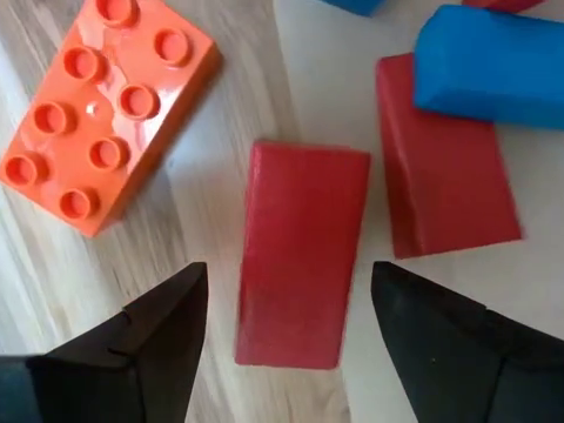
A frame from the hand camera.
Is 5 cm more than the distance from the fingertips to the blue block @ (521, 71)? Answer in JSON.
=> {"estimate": false}
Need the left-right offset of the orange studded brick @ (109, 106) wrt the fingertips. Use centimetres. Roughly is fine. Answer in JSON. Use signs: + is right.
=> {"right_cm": -5}
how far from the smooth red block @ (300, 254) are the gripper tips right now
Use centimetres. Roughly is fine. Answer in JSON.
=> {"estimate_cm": 2}
